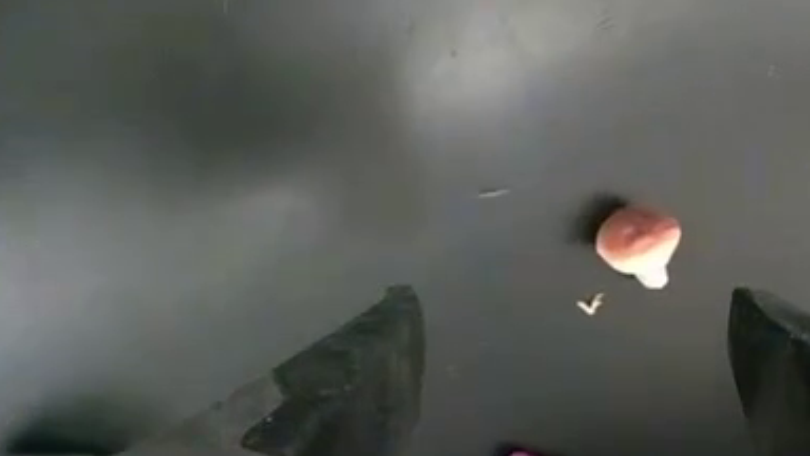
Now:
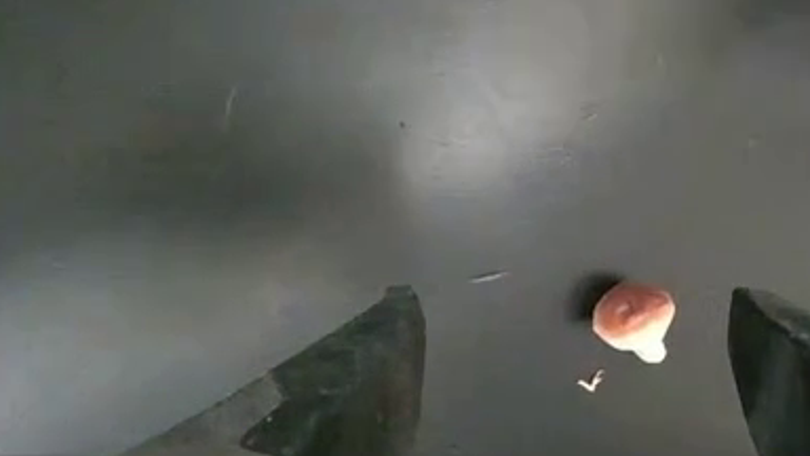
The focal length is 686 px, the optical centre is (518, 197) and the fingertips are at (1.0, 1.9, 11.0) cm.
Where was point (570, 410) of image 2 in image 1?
[568, 333]
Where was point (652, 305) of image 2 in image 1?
[658, 229]
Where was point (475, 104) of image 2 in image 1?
[486, 13]
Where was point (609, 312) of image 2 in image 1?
[614, 234]
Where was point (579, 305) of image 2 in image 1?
[583, 225]
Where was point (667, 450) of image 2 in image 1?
[660, 375]
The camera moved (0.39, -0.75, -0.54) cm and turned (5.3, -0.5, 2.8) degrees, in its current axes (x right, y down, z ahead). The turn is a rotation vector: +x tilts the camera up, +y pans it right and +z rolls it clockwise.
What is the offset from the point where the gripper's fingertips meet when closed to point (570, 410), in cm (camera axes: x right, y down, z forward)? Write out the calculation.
Match in image 1: (568, 333)
Lens distortion: small, but the parallax is too slight for a reliable depth
Estimated depth ≈ 26.7 cm
Right of the camera = (x − centre x) × depth / focal length = (570 − 518) × 26.7 / 686 = 2.0 cm
Down from the camera = (y − centre y) × depth / focal length = (410 − 197) × 26.7 / 686 = 8.3 cm
From the fingertips = (right, down, depth) − fingertips = (2.0, 8.3, 26.7) − (1.0, 1.9, 11.0) = (1.0, 6.4, 15.7) cm
Would closing now pinch that exact spot? no
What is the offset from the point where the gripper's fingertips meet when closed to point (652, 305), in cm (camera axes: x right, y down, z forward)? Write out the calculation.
Match in image 1: (658, 229)
Lens distortion: small
Without the rotation = (658, 229) rotated by (-5.3, 0.5, -2.8) degrees = (668, 286)
Parallax in y = 286 − 305 = -19 px
Pixels from centre = 286 − 197 = 89 px
Depth = (focal length × move down − pixels from centre × move ahead) / parallax = (686 × (-0.75) − 89 × (-0.54)) / (-19) = (-514.5 − (-48.06)) / (-19) = -466.44 / (-19) = 24.5 cm
Right of the camera = (x − centre x) × depth / focal length = (652 − 518) × 24.5 / 686 = 4.8 cm
Down from the camera = (y − centre y) × depth / focal length = (305 − 197) × 24.5 / 686 = 3.9 cm
From the fingertips = (right, down, depth) − fingertips = (4.8, 3.9, 24.5) − (1.0, 1.9, 11.0) = (3.8, 2.0, 13.5) cm
Would closing now pinch that exact spot? no
